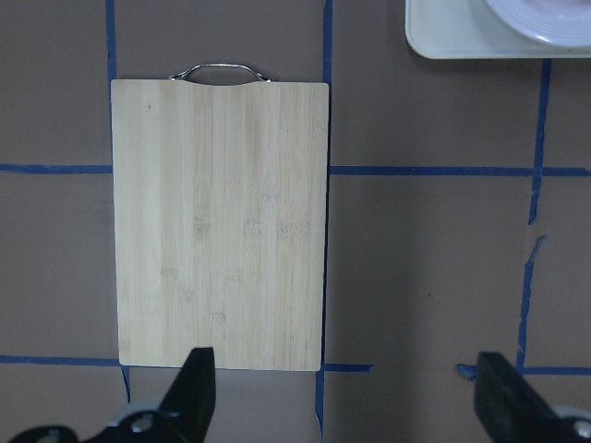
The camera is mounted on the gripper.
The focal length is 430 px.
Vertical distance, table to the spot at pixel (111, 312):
0.0cm
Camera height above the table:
49.3cm
